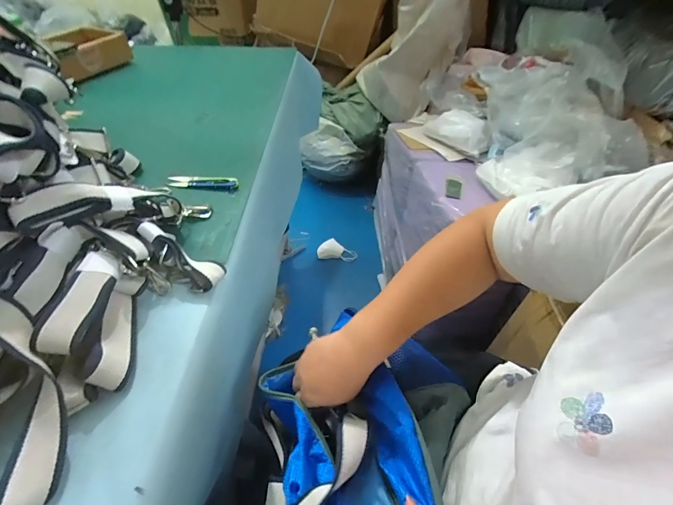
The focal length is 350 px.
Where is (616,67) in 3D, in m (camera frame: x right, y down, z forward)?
(0.759, -0.501, 0.950)

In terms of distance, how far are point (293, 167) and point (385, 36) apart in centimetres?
66.7

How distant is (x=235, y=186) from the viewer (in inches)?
22.40

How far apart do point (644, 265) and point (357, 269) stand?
4.088 ft

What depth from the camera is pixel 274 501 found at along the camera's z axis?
15.33 inches

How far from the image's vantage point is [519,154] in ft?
3.178

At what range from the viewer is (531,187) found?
2.997 ft

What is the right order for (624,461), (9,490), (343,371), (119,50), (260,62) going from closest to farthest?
(624,461)
(9,490)
(343,371)
(119,50)
(260,62)

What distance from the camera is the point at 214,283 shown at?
425 mm

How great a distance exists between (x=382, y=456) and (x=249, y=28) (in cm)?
163.3

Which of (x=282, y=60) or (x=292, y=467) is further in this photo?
(x=282, y=60)

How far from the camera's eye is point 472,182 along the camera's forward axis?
1054 millimetres

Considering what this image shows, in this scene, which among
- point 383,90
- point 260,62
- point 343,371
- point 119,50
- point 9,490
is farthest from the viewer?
point 383,90

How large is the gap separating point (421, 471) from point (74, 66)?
3.469 ft

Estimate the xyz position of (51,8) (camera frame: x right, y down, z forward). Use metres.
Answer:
(-1.330, -1.139, 1.632)

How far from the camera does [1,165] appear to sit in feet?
1.051

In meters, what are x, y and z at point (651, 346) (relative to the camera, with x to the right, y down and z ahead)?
(0.190, 0.057, 0.212)

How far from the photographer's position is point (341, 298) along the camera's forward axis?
4.556 ft

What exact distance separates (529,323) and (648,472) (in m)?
0.657

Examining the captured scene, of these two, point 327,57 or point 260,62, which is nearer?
point 260,62

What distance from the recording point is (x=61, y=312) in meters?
0.331

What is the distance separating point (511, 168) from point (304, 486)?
90.1 cm
